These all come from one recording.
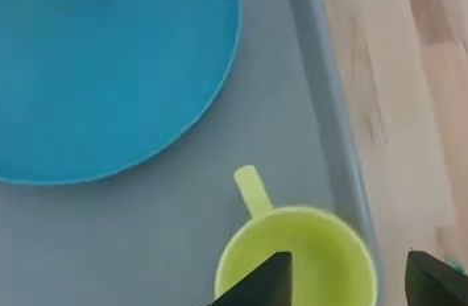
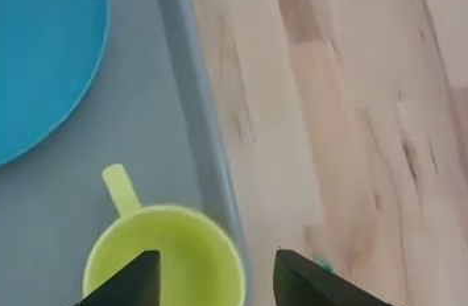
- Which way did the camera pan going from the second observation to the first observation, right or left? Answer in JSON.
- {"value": "left"}
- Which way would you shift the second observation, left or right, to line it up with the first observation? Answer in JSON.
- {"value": "right"}
